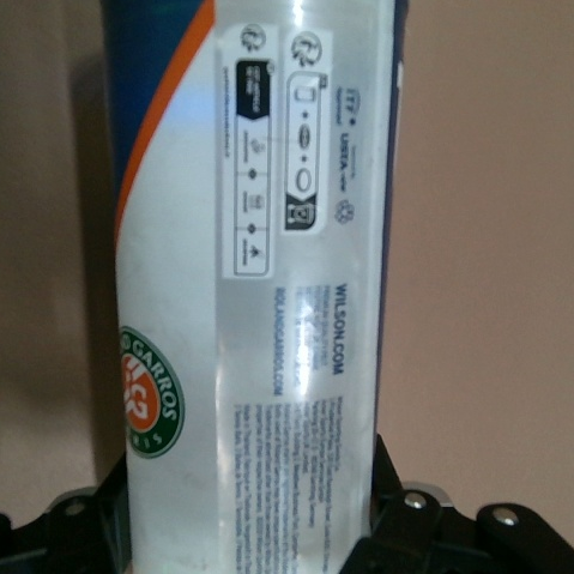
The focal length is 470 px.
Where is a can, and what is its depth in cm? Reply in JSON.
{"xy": [253, 106], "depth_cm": 8.7}
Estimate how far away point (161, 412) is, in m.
0.101
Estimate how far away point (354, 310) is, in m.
0.101
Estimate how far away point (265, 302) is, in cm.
9.3
